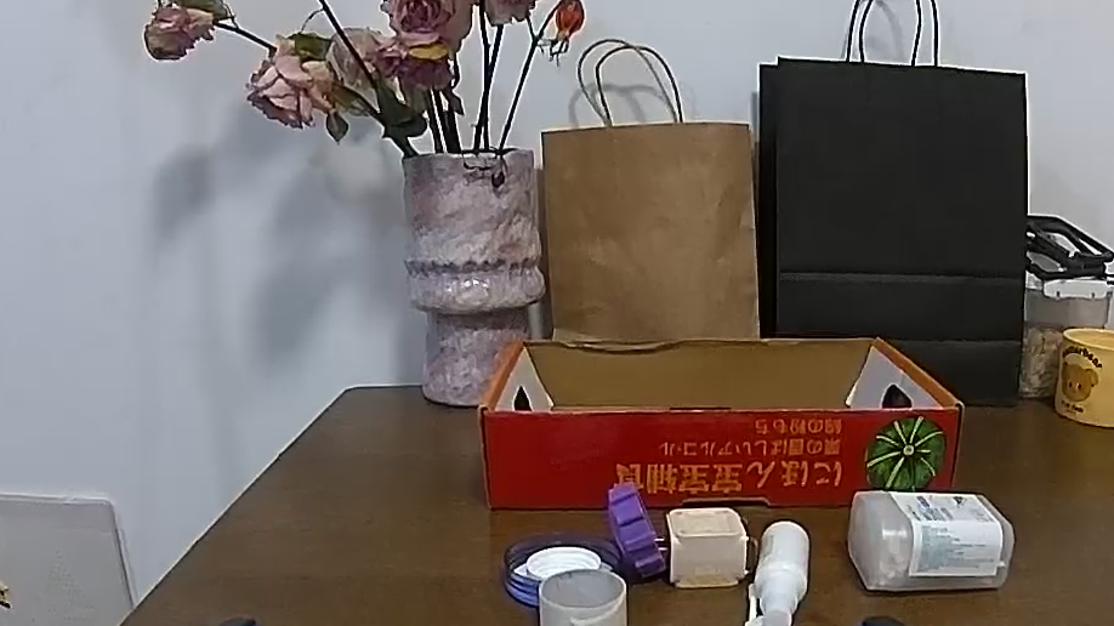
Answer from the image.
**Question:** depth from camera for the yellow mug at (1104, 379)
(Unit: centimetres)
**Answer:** 74.0 cm

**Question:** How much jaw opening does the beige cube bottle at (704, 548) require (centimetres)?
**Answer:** 4.5 cm

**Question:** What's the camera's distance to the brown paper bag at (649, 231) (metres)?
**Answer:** 0.866 m

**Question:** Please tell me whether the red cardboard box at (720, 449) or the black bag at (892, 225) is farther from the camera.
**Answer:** the black bag

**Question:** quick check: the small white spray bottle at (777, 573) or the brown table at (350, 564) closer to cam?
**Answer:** the small white spray bottle

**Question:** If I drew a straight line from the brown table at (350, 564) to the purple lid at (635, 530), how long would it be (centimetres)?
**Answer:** 18.1 cm

